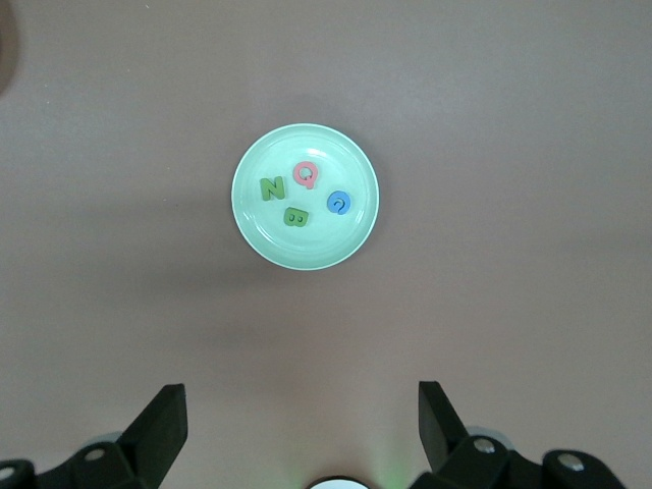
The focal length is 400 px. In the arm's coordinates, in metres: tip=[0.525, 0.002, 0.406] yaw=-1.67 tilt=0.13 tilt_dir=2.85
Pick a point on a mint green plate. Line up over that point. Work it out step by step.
Mint green plate: at (304, 228)
Going straight down, the gripper lands at: (324, 218)
Offset right in the image ≈ -0.030 m
Offset up in the image ≈ -0.015 m
Image right, in the arm's axes = (cos(yaw), sin(yaw)) = (cos(-1.67), sin(-1.67)) = (-0.099, -0.995)
Image up, in the arm's axes = (-sin(yaw), cos(yaw)) = (0.995, -0.099)
Move = offset right × image right + offset up × image up = -0.030 × (-0.099, -0.995) + (-0.015) × (0.995, -0.099) = (-0.012, 0.031) m
New position = tip + move = (0.525, 0.002) + (-0.012, 0.031) = (0.513, 0.033) m
Length of the move = √((-0.012)² + 0.031²) = 0.033 m
Already lined up (within 0.02 m)? 0.033 ≥ 0.02, so no
